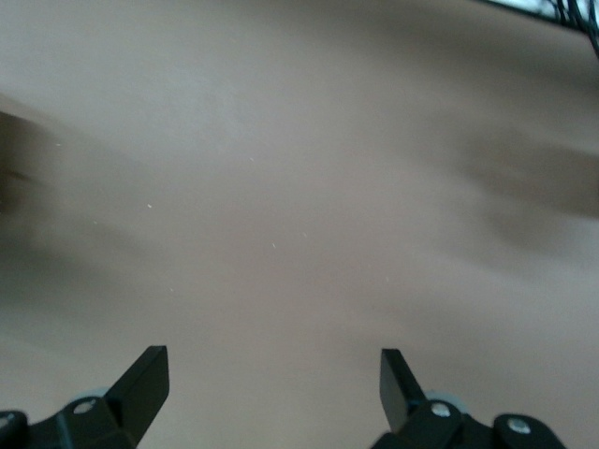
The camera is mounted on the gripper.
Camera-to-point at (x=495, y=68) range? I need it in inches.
It's about 21.3 inches away.
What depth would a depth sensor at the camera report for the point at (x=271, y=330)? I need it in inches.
Depth: 24.1 inches.
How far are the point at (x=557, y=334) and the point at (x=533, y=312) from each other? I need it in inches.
Roughly 2.1 inches.
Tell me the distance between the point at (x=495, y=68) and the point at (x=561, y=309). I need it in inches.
I get 15.3 inches.
